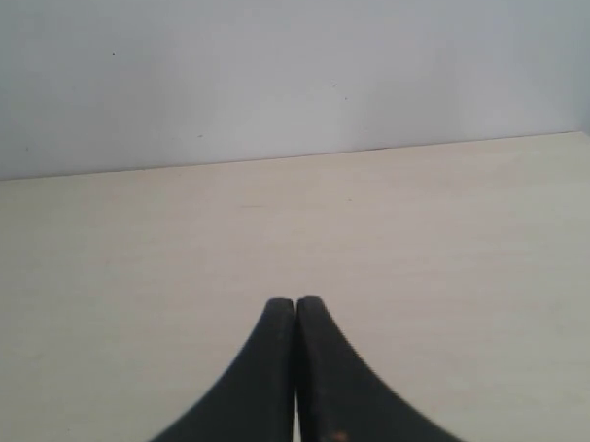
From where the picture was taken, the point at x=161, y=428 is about 33.3 cm away.
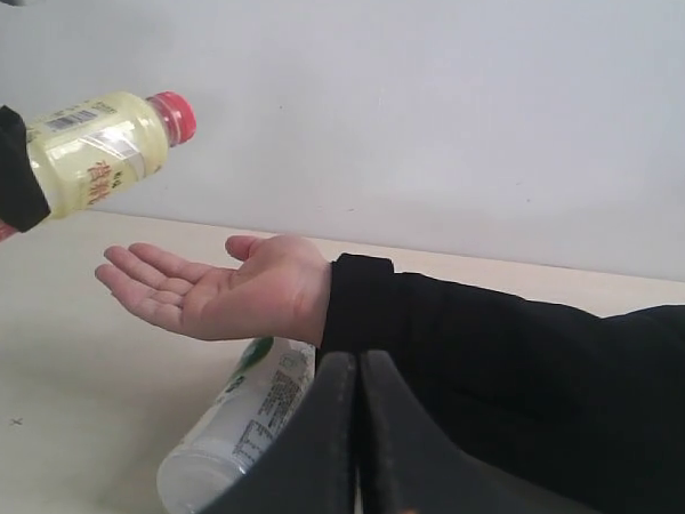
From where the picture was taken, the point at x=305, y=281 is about 32.6 cm away.
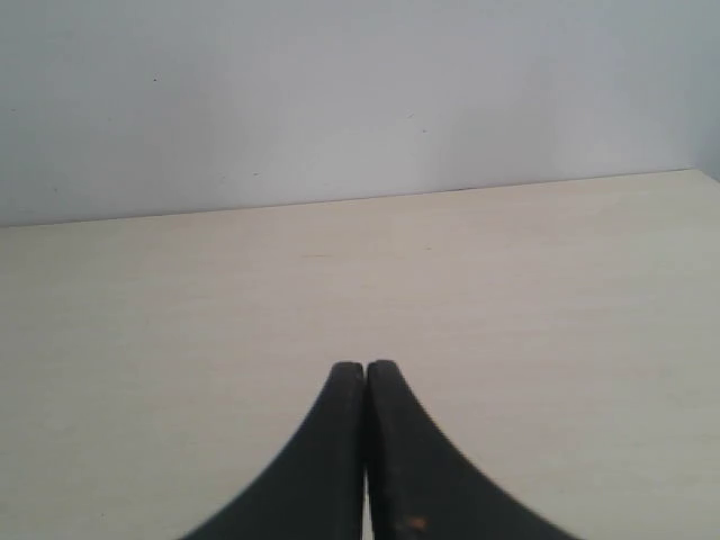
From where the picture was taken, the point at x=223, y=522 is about 6.4 cm away.
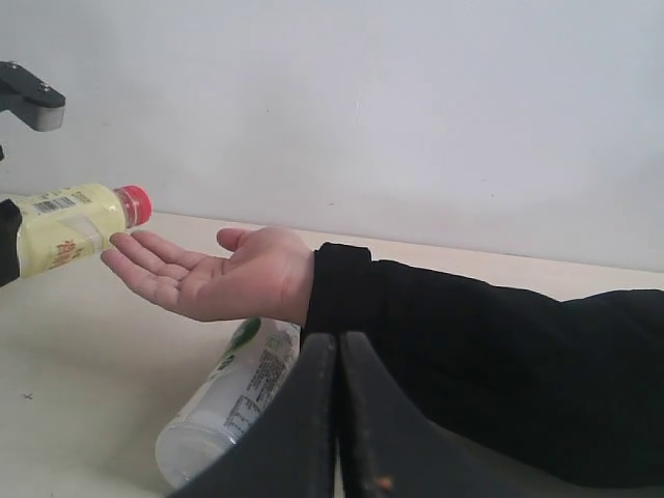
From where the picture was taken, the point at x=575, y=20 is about 57.5 cm away.
